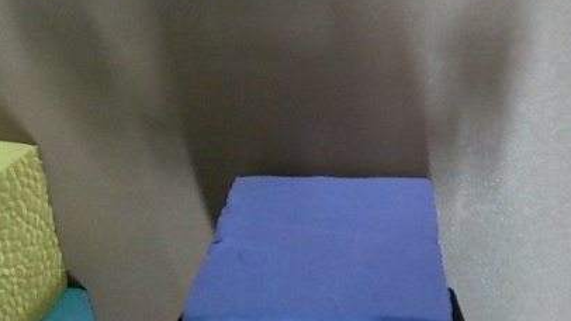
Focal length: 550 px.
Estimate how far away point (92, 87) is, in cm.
16.4
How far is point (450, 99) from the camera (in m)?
0.158
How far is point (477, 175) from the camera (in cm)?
16.8
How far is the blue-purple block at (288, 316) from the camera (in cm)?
11.8
